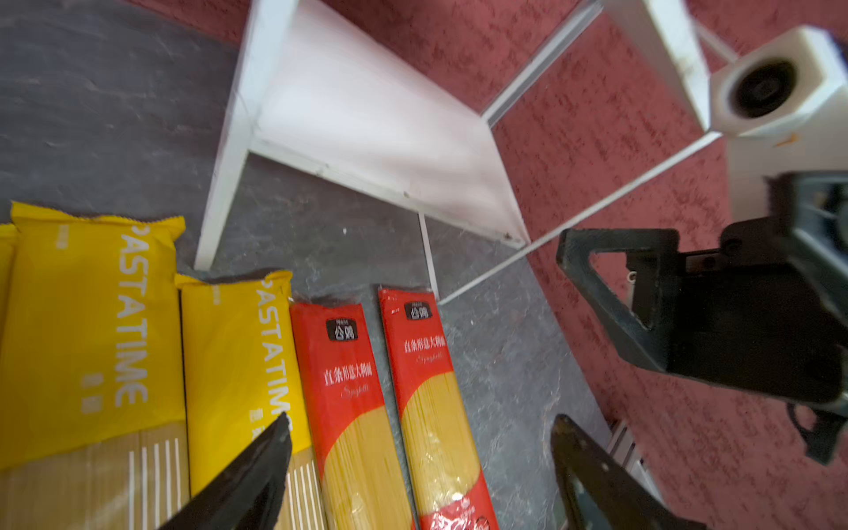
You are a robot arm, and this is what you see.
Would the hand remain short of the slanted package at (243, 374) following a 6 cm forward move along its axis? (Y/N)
Y
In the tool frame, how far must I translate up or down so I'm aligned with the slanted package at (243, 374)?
Move 9.0 cm down.
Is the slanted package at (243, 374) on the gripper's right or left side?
Left, judging by the image.
